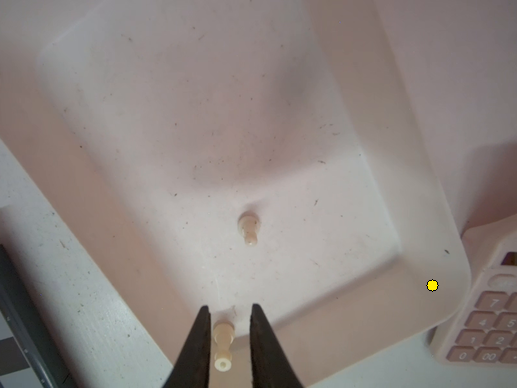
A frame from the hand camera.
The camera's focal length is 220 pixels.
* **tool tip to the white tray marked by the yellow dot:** 0.15 m
